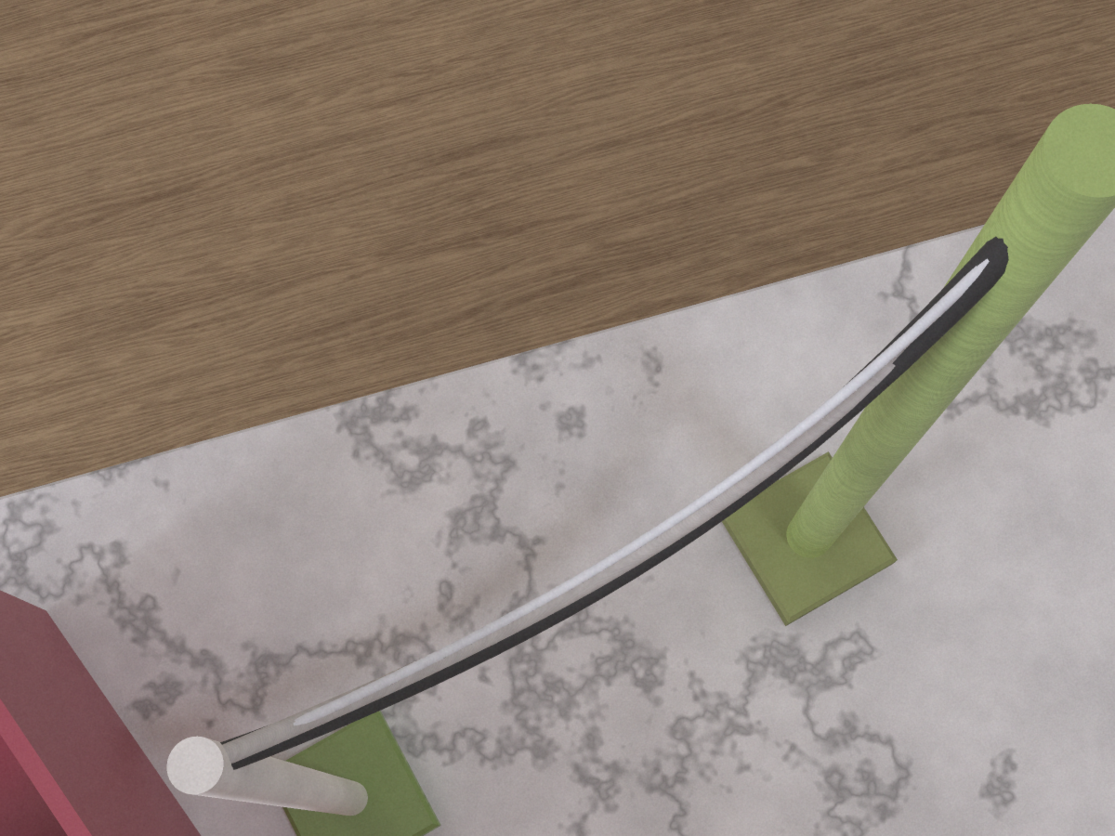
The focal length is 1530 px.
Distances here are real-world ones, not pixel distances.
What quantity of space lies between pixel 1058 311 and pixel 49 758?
0.53 metres

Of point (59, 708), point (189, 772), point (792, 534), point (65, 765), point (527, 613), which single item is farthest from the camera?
point (792, 534)

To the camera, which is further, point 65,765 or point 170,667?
point 170,667

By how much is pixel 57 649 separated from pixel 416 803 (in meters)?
0.18

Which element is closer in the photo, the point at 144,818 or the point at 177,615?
the point at 144,818

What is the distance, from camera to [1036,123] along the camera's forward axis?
5.538 feet

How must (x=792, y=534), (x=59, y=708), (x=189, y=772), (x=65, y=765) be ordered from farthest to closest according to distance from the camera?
(x=792, y=534) > (x=59, y=708) > (x=65, y=765) > (x=189, y=772)

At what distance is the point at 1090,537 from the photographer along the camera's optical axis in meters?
0.75

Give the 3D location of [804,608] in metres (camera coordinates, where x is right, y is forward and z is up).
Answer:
(0.117, 0.728, -0.091)

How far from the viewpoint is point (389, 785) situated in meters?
0.71

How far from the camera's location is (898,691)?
731 mm

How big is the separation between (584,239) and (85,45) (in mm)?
610

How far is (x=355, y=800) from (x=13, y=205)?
119.7cm

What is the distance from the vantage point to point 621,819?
71.7cm

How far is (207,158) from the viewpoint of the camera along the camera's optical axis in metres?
1.69

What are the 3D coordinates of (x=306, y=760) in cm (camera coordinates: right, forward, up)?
(-11.7, 71.2, -15.9)

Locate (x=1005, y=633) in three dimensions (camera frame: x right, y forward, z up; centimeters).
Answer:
(21.6, 73.8, -10.4)

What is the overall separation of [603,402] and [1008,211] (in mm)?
425

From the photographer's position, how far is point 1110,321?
0.78 metres

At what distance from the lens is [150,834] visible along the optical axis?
633 mm

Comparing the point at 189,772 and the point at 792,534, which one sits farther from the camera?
the point at 792,534

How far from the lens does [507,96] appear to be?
170.5cm

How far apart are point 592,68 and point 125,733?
3.789ft
